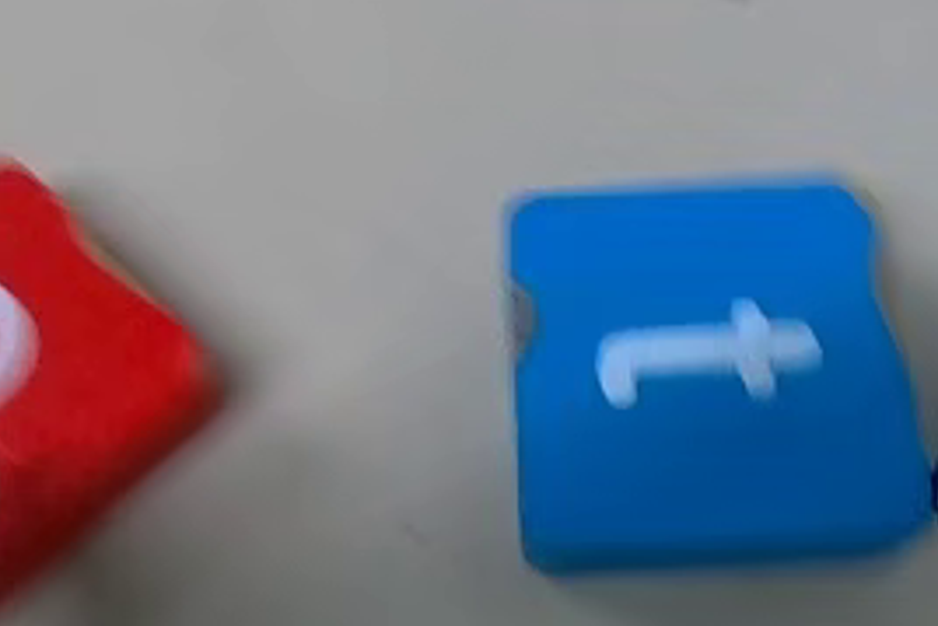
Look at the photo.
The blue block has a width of 3.0 cm.
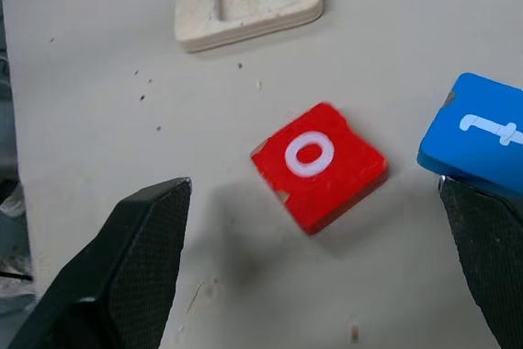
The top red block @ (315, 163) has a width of 3.1 cm.
